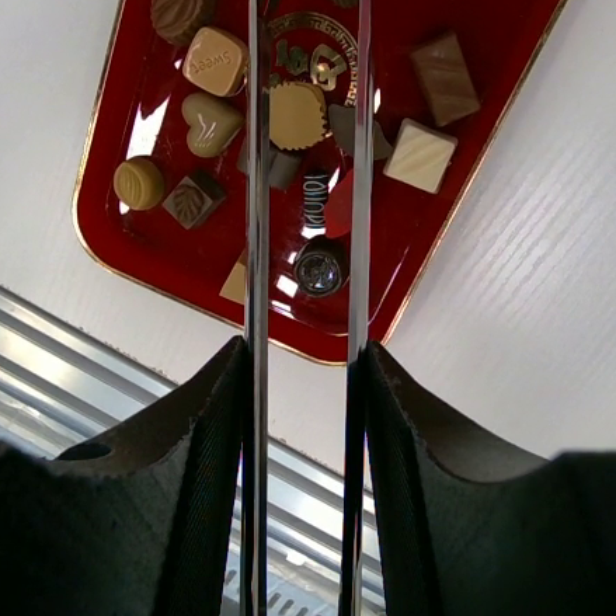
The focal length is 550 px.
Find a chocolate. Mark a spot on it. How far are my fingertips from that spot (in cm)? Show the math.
Where the fingertips would meet: at (304, 350), depth: about 14.9 cm
Chocolate: at (445, 82), depth: about 22.3 cm
Ahead = object depth - fingertip depth = 22.3 - 14.9 = 7.4 cm
Right of the fingertips: about 5.6 cm
Down from the fingertips: about -10.0 cm
Straight-line distance = sqrt(ahead^2 + right^2 + down^2) = sqrt(7.4^2 + 5.6^2 + (-10.0)^2) = 13.6 cm
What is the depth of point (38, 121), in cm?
27.5
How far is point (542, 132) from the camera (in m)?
0.241
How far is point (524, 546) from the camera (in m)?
0.041
